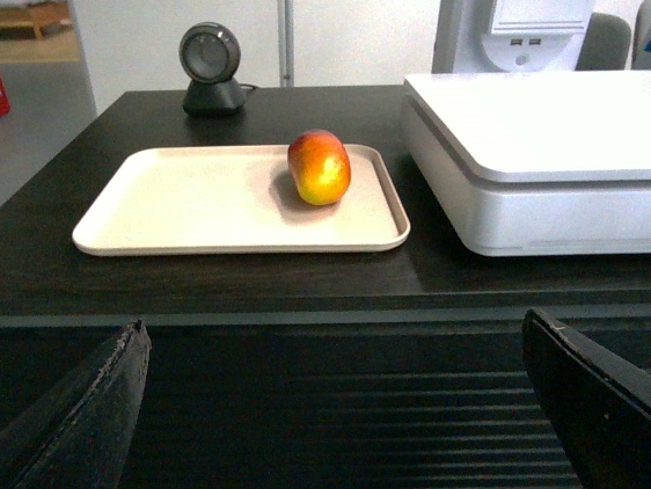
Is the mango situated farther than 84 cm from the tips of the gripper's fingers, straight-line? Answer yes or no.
no
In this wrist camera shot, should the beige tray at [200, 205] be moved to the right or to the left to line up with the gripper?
right
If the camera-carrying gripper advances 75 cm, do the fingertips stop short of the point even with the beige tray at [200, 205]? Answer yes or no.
no
